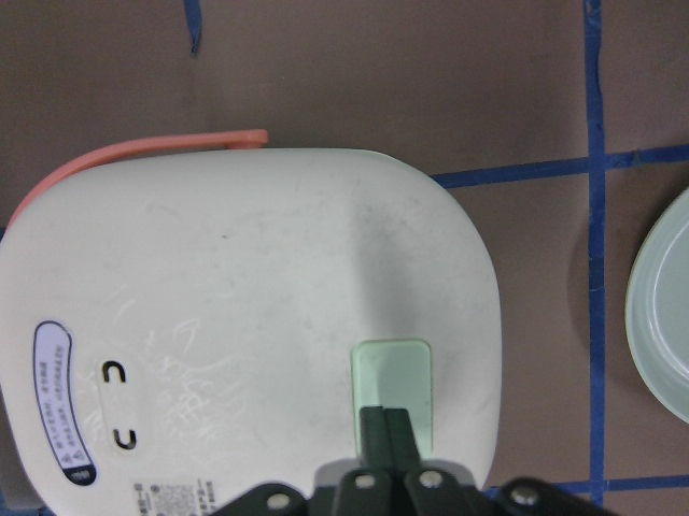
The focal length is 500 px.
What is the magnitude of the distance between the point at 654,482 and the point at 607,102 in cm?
27.7

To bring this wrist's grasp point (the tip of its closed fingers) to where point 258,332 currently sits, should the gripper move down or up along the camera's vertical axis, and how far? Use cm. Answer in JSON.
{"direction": "up", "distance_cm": 3.3}

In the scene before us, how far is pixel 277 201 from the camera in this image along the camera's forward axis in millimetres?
158

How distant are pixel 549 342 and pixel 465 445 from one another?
203 millimetres

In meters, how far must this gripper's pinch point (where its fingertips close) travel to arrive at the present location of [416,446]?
0.03

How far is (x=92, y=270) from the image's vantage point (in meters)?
0.16

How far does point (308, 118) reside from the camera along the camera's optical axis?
0.33 metres

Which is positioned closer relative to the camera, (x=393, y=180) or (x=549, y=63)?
(x=393, y=180)

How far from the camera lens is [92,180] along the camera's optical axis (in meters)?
0.17

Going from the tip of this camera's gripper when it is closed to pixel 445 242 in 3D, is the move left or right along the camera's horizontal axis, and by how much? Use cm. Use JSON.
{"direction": "right", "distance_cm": 2.0}

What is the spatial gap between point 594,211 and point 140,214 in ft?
0.93

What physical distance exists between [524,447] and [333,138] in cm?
26.4

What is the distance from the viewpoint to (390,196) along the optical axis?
0.518 ft

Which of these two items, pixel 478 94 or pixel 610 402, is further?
pixel 610 402

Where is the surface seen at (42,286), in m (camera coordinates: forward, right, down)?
(0.164, -0.100, 0.009)

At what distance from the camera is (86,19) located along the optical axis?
324mm

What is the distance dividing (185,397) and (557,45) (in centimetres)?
28.8

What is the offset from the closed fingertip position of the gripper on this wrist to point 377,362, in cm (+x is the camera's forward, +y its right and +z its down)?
(0.2, -0.2, -2.4)

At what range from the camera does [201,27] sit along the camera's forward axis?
31.9 cm

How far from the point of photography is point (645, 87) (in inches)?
12.05

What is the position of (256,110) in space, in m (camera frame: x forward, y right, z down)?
(0.328, -0.059, -0.097)

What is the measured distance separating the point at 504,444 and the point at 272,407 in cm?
26.3

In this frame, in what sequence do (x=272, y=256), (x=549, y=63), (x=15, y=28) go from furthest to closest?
(x=15, y=28), (x=549, y=63), (x=272, y=256)

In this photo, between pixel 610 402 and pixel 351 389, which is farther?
pixel 610 402

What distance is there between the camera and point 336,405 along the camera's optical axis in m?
0.17

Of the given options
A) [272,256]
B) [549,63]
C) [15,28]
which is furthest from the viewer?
[15,28]

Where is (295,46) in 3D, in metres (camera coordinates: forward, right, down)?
(0.318, -0.033, -0.134)
